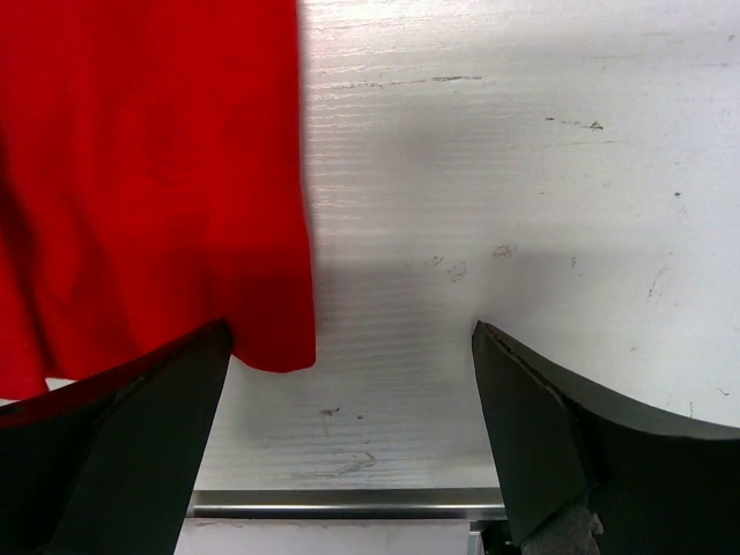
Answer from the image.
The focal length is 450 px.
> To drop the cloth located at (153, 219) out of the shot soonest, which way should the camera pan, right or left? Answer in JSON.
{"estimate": "right"}
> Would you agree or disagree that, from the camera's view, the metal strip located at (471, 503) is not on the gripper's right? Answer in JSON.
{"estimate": "disagree"}
